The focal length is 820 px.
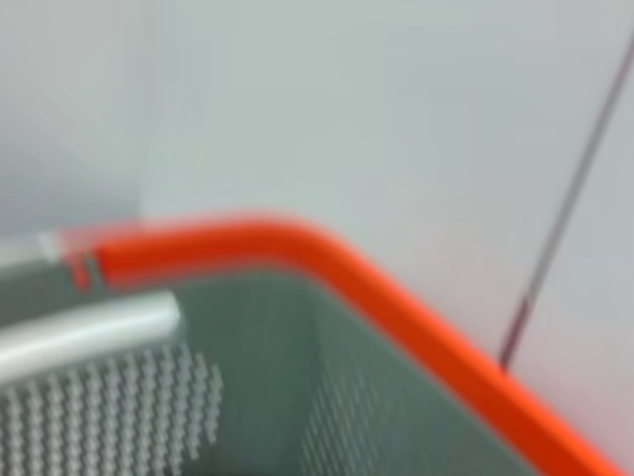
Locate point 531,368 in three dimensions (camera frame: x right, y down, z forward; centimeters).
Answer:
(10.0, 6.1, 38.5)

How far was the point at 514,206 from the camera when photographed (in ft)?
1.238

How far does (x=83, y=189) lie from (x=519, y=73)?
465 mm

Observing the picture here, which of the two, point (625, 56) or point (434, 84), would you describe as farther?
point (434, 84)

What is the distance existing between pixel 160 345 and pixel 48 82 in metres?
0.304

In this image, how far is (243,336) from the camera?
1.472ft

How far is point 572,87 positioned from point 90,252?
8.93 inches

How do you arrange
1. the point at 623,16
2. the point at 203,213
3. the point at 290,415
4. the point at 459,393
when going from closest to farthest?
the point at 623,16 < the point at 459,393 < the point at 290,415 < the point at 203,213

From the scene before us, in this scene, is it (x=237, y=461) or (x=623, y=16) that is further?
(x=237, y=461)

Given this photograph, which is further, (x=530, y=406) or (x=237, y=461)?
(x=237, y=461)

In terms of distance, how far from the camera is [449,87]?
0.398 m

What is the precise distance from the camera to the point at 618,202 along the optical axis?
1.089ft

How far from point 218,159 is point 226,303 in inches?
7.57

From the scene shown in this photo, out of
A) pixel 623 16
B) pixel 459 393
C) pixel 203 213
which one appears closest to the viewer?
pixel 623 16

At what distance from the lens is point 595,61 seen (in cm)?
33.0

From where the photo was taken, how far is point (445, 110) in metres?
0.404

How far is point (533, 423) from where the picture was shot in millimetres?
352

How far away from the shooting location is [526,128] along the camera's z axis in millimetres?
363

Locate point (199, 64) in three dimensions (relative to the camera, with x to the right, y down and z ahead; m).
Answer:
(-0.085, -0.126, 0.595)

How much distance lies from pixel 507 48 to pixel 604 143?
0.212 ft

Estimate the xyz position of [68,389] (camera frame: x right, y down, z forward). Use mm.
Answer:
(-124, 76, 408)

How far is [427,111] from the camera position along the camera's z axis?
41.4cm

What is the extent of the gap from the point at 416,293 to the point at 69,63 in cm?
35.8
